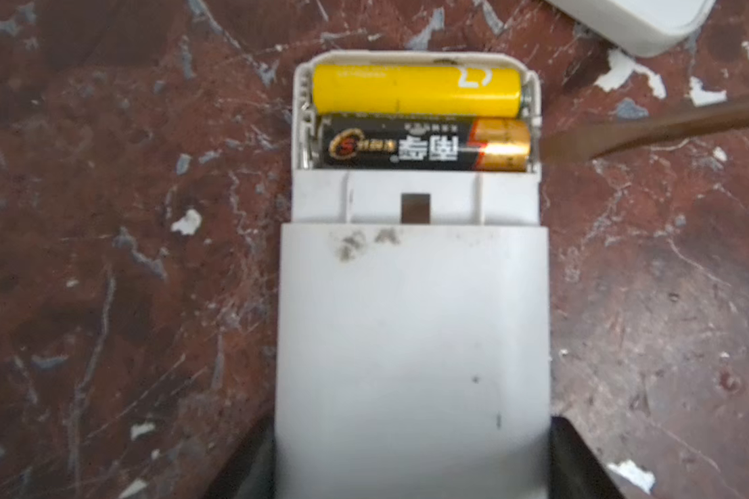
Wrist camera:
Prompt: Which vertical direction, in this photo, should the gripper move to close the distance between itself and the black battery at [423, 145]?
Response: up

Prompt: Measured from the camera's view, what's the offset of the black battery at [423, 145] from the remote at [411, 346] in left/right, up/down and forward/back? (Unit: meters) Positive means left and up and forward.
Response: [-0.002, 0.035, 0.008]

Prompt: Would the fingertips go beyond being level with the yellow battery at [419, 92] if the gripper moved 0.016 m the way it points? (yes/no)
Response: no

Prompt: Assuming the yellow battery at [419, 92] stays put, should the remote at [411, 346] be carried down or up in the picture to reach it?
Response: up

